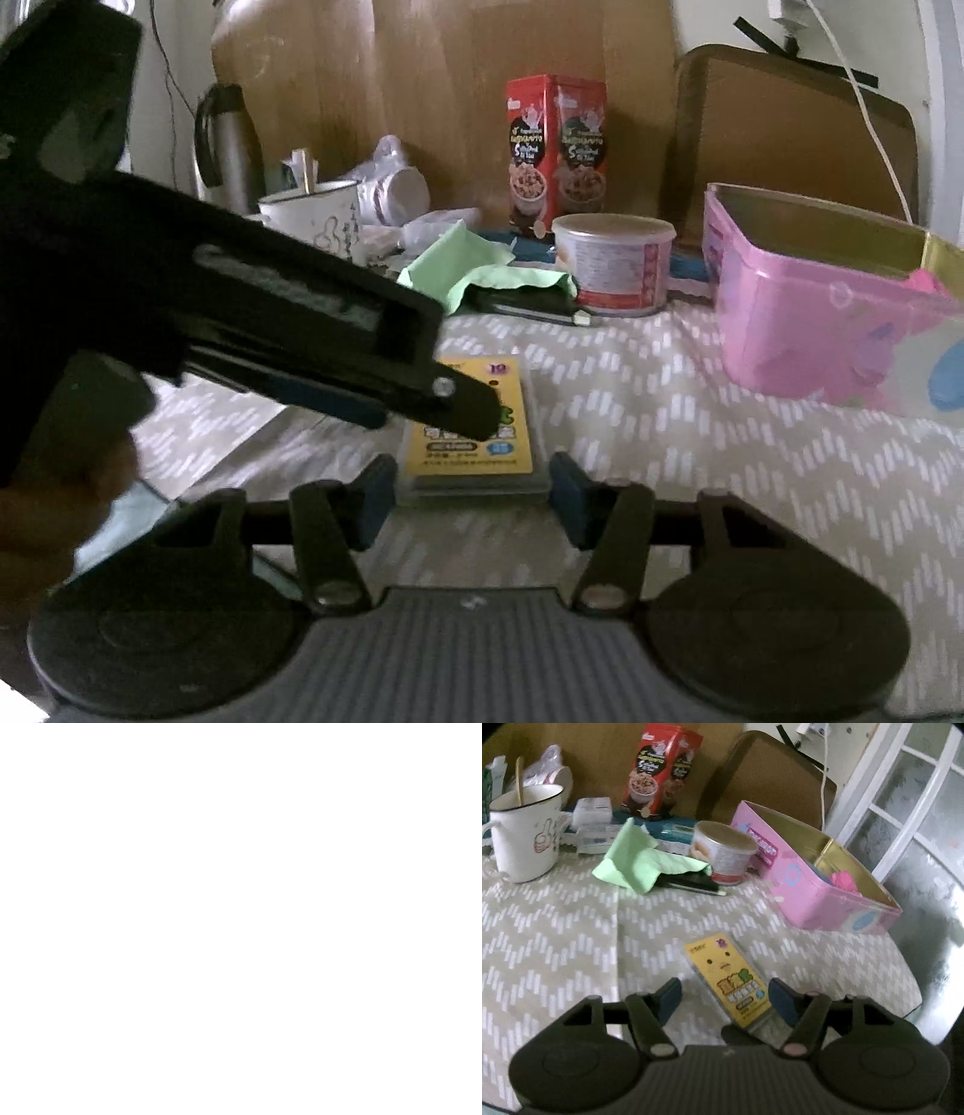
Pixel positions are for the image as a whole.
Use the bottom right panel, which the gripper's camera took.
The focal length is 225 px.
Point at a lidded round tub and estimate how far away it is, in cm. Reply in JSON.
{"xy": [724, 855], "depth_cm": 24.2}
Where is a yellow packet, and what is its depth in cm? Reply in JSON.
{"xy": [726, 980], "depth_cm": 17.3}
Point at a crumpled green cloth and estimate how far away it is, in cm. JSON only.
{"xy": [638, 864], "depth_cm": 22.3}
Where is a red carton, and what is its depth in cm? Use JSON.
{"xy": [660, 775], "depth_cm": 30.3}
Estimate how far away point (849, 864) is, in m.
0.49
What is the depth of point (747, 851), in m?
0.25
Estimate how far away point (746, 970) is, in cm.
18.6
